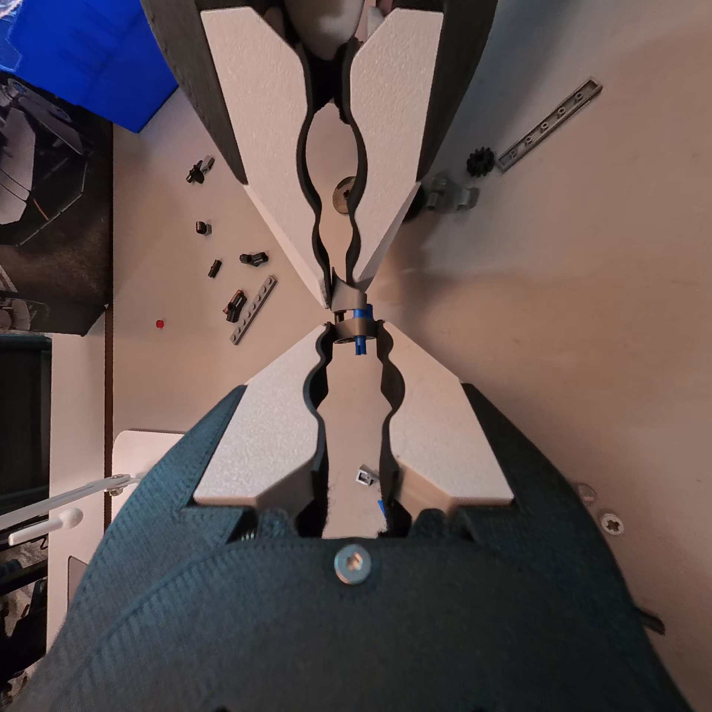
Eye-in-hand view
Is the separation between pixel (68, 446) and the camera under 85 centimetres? Yes.
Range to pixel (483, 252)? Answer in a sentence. Along the camera's viewing axis, pixel (483, 252) is 15.9 centimetres out.
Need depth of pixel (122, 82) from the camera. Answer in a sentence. The distance between the camera and pixel (122, 82) comes out to 28.2 centimetres.
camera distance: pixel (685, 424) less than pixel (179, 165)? Yes.
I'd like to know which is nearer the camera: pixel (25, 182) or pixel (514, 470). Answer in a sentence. Comparing pixel (25, 182) with pixel (514, 470), the nearer to the camera is pixel (514, 470).
